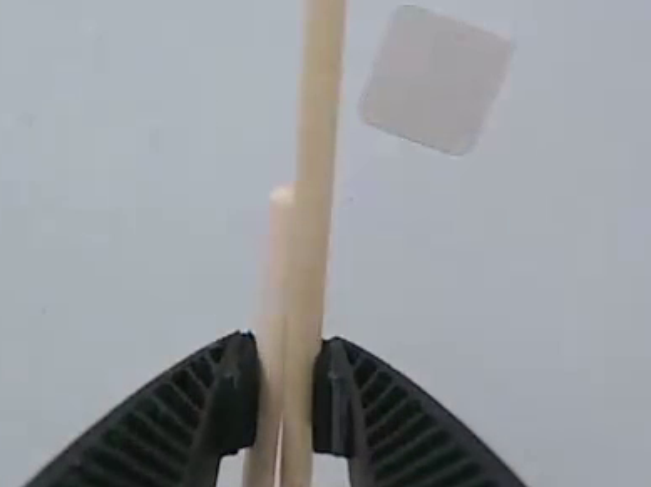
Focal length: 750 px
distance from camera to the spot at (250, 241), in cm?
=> 39.9
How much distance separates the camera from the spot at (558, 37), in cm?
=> 34.5
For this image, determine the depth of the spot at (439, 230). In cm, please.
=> 38.3
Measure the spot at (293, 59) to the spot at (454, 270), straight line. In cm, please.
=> 13.4
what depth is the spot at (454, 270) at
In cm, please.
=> 38.9
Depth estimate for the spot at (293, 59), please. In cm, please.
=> 36.3
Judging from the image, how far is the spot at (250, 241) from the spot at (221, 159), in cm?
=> 4.6
